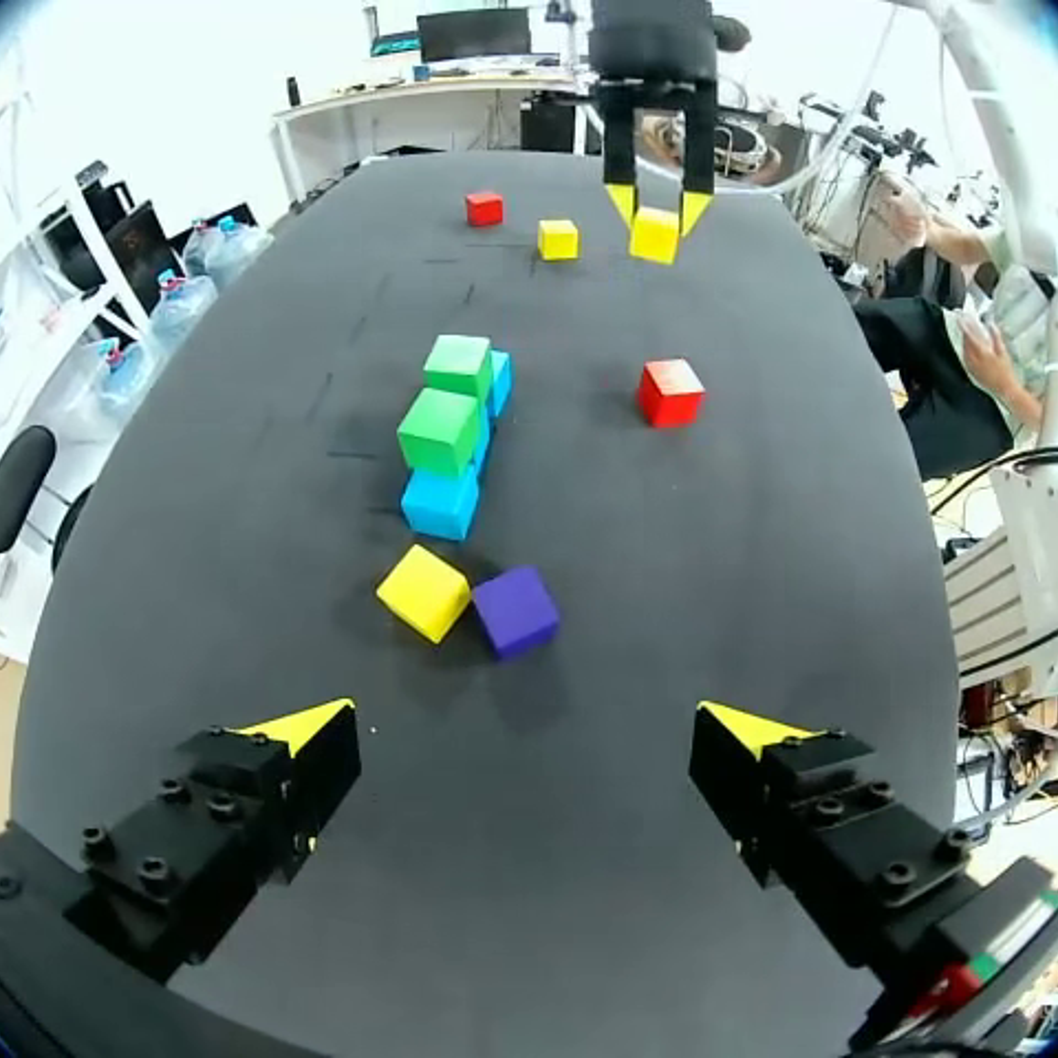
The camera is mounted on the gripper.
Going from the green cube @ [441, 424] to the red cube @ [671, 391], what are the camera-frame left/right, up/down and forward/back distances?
12.5 cm to the right, 3.4 cm up, 4.7 cm forward
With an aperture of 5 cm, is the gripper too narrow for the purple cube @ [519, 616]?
nope
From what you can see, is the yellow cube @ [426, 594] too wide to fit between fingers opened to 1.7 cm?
yep
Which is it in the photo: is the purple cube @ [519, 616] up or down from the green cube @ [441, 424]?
down
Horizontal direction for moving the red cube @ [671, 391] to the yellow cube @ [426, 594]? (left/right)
left
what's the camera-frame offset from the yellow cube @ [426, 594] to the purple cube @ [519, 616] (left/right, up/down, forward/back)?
4.1 cm to the right, 0.9 cm down, 0.4 cm back
